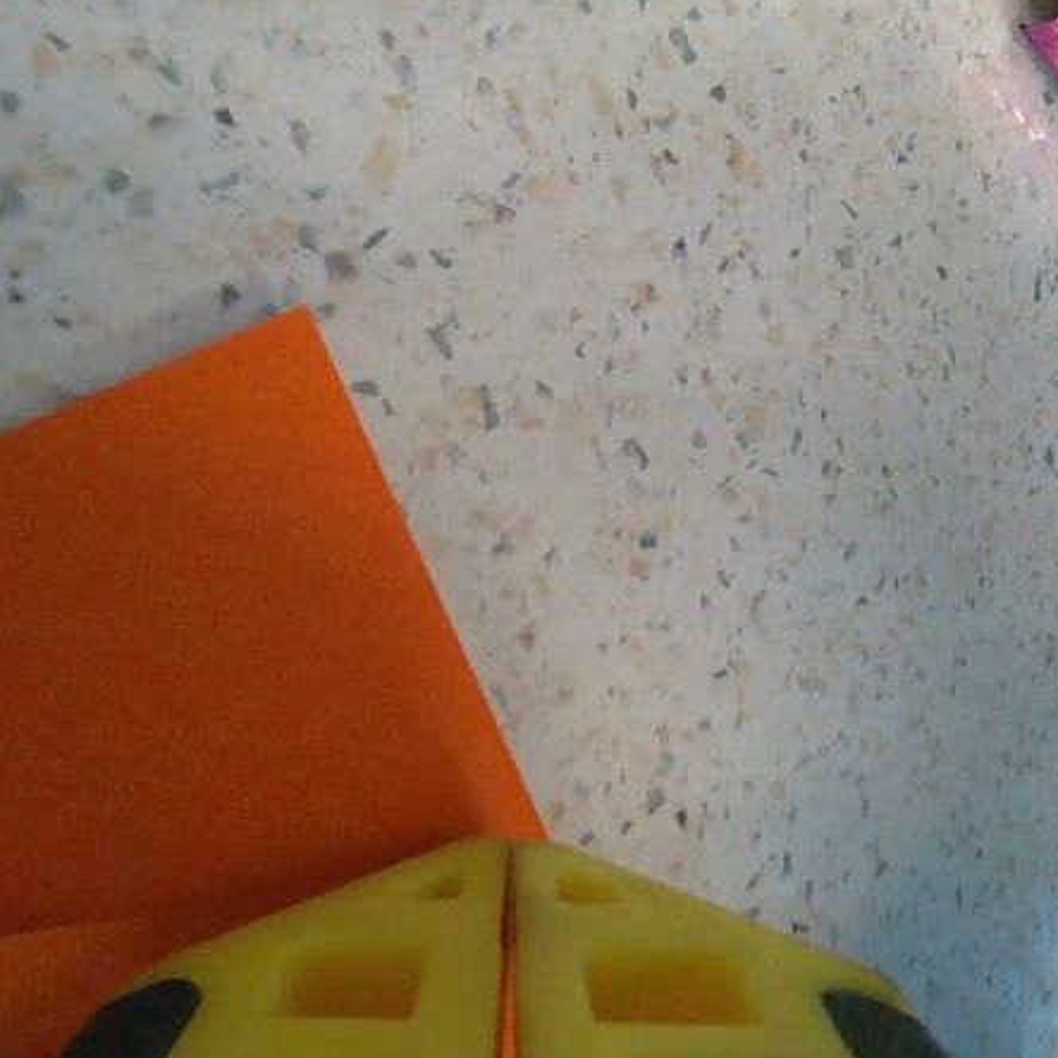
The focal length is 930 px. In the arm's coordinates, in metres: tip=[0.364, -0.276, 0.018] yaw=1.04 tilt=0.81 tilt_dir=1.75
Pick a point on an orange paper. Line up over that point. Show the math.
Orange paper: at (111, 684)
Spot straight below the gripper: (472, 875)
Gap right in the picture ~ -0.037 m
Gap up in the picture ~ 0.024 m
Picture right, in the arm's axes = (cos(yaw), sin(yaw)) = (cos(1.04), sin(1.04)) = (0.506, 0.862)
Picture up, in the arm's axes = (-sin(yaw), cos(yaw)) = (-0.862, 0.506)
Move = gap right * picture right + gap up * picture up = -0.037 * (0.506, 0.862) + 0.024 * (-0.862, 0.506) = (-0.039, -0.020) m
Target = tip + move = (0.364, -0.276) + (-0.039, -0.020) = (0.325, -0.296) m
Distance to move = sqrt((-0.039)**2 + (-0.020)**2) = 0.044 m
Lined up before the move (within 0.02 m)? 0.044 >= 0.02, so no
